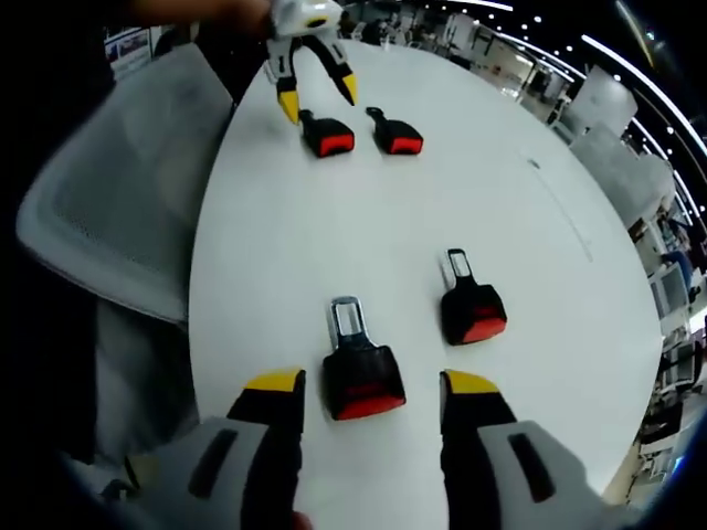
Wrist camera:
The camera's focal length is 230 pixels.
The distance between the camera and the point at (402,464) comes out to 4.9 inches.
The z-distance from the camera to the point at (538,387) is 6.4 inches.
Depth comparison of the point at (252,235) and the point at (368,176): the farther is the point at (368,176).
